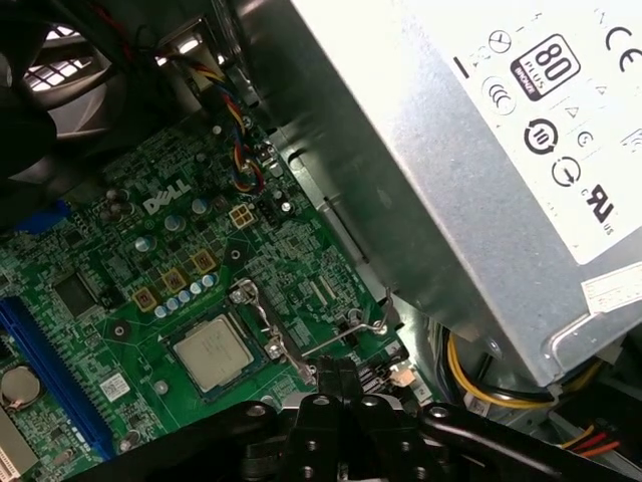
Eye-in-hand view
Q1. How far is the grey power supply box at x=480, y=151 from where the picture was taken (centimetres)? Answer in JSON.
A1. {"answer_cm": 7.4}

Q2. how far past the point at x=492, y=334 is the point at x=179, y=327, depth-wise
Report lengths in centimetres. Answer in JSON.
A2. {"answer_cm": 12.8}

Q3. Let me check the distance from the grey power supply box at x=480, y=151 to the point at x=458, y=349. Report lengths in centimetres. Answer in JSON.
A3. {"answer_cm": 18.3}

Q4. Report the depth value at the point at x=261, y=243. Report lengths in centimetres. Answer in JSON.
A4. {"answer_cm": 21.5}

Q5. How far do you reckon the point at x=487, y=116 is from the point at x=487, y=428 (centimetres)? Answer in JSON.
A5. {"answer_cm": 7.2}

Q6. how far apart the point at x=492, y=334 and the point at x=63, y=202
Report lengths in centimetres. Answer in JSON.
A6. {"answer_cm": 21.4}

